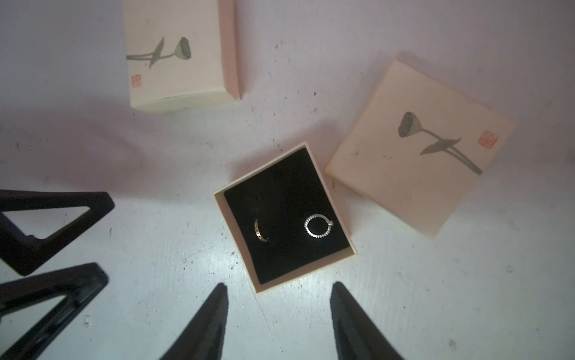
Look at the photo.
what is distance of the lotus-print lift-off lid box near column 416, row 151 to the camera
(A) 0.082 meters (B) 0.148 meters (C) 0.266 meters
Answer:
B
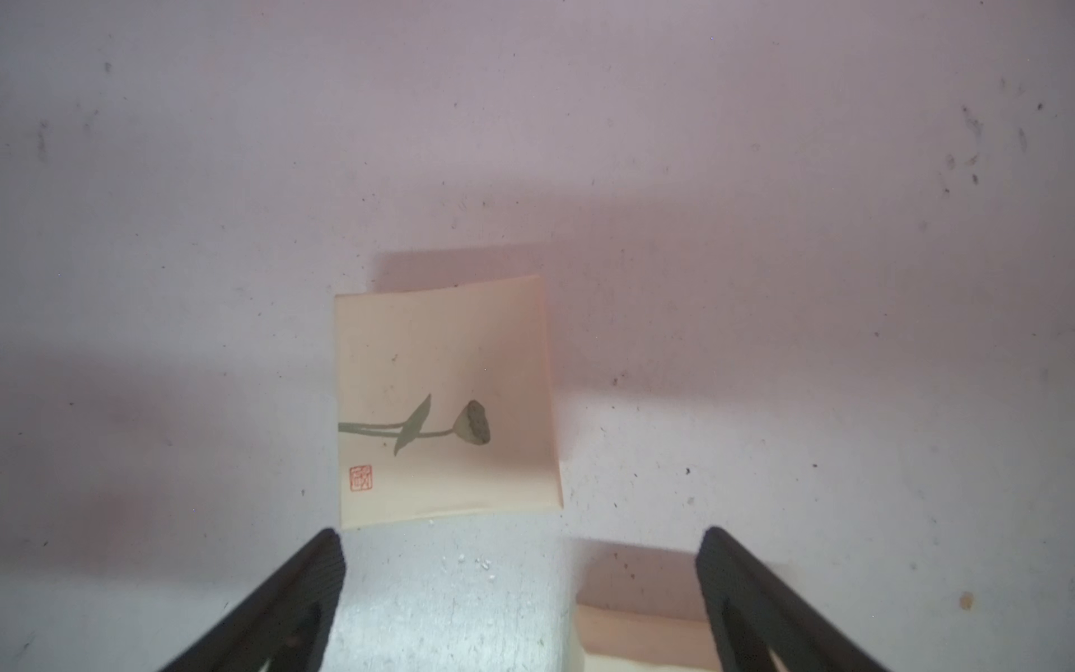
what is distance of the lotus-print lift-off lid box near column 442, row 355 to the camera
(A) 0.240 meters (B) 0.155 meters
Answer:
B
